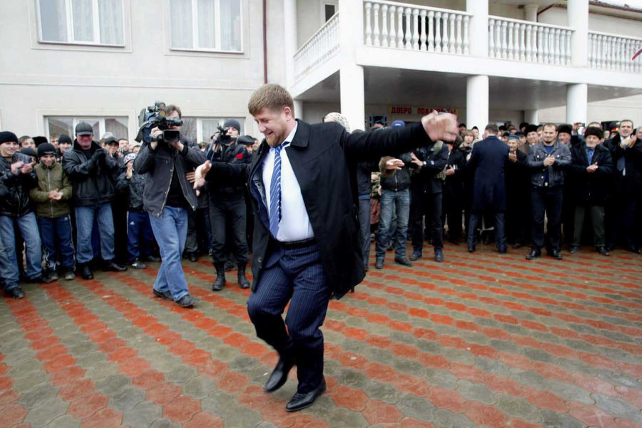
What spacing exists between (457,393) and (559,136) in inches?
238

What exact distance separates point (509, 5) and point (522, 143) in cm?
1031

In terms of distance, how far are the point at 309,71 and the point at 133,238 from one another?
7681 mm

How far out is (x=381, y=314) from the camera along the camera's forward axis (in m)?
4.70

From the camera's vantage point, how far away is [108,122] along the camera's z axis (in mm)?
12695

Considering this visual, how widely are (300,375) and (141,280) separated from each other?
172 inches

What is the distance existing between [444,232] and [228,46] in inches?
356

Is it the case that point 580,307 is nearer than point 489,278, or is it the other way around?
point 580,307

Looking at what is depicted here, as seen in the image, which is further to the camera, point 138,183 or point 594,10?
point 594,10

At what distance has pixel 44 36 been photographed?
1190 cm

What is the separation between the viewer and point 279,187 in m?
2.73

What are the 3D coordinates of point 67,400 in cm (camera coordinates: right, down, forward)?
(-186, 137, 314)

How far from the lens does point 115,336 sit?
433 cm

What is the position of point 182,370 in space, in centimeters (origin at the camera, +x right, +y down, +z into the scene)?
(-115, 130, 354)

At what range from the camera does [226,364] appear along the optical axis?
3627 millimetres

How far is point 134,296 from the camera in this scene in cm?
566

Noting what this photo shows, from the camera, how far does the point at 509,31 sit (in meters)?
12.3

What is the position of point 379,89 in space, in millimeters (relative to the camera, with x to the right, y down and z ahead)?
(1899, -4023, 13836)

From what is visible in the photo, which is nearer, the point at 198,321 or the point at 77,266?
the point at 198,321

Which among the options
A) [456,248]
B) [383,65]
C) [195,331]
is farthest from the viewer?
[383,65]

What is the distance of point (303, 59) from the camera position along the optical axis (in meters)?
13.2

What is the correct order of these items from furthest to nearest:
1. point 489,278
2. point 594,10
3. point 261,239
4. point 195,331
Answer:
point 594,10 > point 489,278 > point 195,331 > point 261,239

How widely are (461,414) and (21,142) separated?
8.90 m
